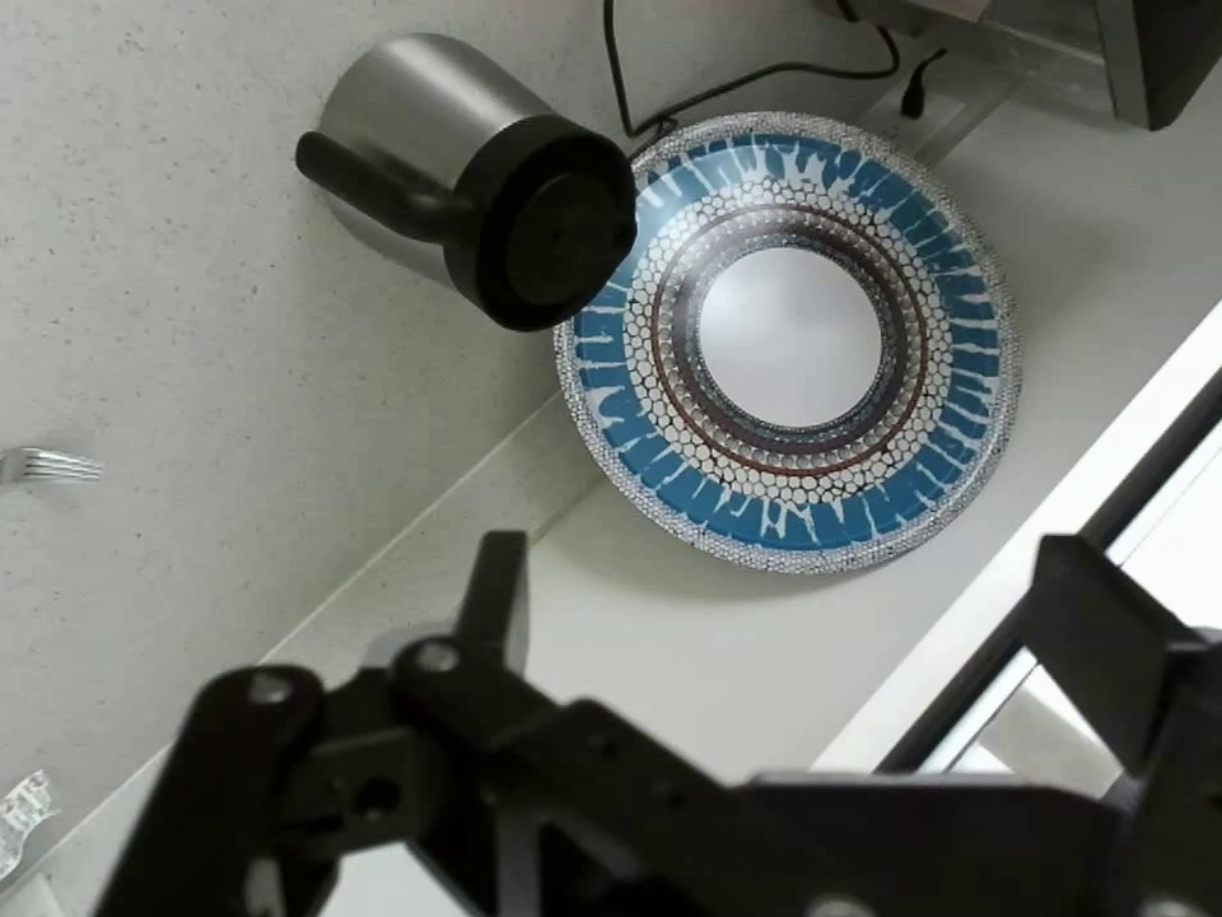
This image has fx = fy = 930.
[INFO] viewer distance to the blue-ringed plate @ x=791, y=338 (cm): 84.7
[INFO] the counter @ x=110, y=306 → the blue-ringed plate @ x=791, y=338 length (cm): 54.7
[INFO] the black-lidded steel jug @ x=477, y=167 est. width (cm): 13.0
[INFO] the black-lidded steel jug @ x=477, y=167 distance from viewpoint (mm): 541
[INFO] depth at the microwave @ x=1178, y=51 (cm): 69.4
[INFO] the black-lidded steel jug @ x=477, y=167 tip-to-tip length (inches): 8.5
